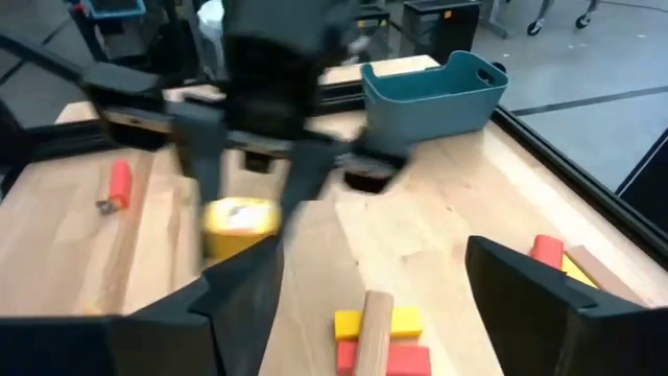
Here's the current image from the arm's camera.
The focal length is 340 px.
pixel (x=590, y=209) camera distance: 406 mm
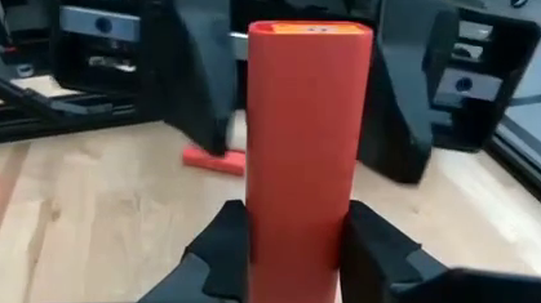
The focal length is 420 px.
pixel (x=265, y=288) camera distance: 105 mm
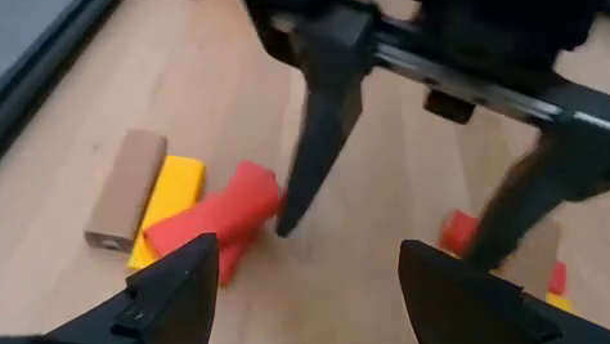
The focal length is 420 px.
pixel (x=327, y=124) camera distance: 158 mm
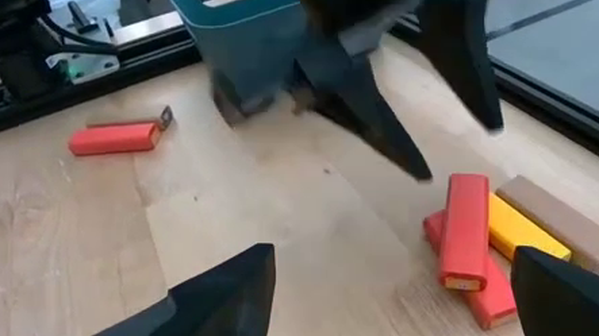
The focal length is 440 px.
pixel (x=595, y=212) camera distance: 257 mm
